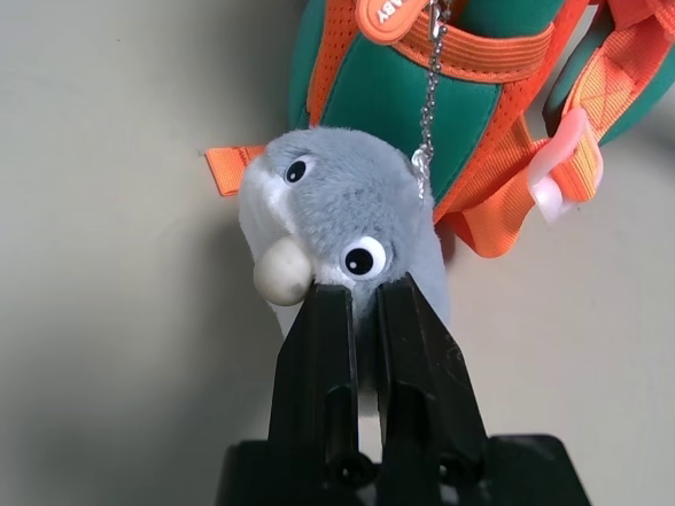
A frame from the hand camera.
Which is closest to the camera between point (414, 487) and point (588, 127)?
Comparing how far point (414, 487) and point (588, 127) are from the camera, the nearer is point (414, 487).
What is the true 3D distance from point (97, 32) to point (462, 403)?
The straight-line distance between point (97, 32) and point (462, 403) is 245 millimetres.
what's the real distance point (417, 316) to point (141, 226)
The segment joining point (417, 316) and point (141, 226) has a length of 126 millimetres.
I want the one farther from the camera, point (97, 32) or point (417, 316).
Of point (97, 32) and point (417, 316), the camera is farther from point (97, 32).
